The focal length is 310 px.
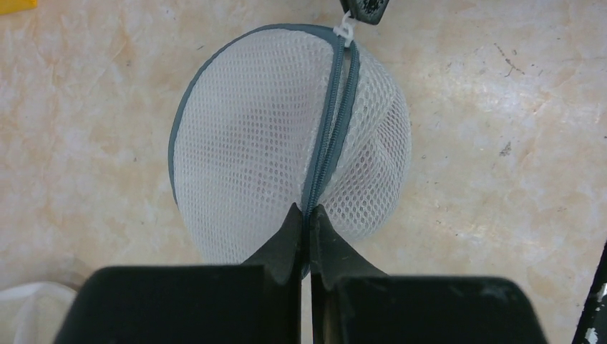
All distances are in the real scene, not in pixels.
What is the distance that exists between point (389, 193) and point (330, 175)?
46mm

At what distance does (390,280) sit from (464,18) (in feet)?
0.899

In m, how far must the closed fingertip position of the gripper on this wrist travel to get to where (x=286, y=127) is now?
0.043

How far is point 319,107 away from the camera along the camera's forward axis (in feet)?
0.456

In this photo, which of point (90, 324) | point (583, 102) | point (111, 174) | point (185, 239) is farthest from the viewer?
point (111, 174)

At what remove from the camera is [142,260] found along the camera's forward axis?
305 mm

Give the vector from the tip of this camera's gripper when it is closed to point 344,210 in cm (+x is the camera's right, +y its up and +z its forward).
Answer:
(1.8, 0.1, 0.3)

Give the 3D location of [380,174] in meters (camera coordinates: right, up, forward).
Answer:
(0.037, -0.001, 0.159)

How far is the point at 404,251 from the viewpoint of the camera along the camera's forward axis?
248 mm

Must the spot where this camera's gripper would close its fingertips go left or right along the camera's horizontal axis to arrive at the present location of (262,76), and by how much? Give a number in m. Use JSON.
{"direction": "left", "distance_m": 0.025}

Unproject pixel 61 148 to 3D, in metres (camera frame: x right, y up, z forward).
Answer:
(-0.271, 0.026, 0.335)

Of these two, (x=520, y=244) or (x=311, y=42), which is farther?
(x=520, y=244)

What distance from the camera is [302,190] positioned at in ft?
0.460

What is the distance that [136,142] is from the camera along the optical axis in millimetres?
312

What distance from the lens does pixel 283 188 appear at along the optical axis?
5.98 inches

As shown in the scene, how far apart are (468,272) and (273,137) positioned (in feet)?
0.438

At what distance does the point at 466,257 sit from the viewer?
23.7 cm

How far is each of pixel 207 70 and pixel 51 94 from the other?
26.5 cm

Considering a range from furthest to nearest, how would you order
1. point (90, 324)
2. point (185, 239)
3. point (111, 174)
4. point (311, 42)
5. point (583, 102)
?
point (111, 174), point (185, 239), point (583, 102), point (311, 42), point (90, 324)

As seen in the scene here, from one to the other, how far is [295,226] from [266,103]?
77mm

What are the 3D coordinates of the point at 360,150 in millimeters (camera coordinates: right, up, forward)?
(24, 10, 146)

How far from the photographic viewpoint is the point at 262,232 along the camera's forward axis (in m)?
0.161

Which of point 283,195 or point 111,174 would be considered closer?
point 283,195

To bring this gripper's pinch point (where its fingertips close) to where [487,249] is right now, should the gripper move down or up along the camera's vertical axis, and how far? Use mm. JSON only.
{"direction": "down", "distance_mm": 40}

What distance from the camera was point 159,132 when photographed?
0.306 metres

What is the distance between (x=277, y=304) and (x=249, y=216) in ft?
0.400

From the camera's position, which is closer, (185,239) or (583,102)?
(583,102)
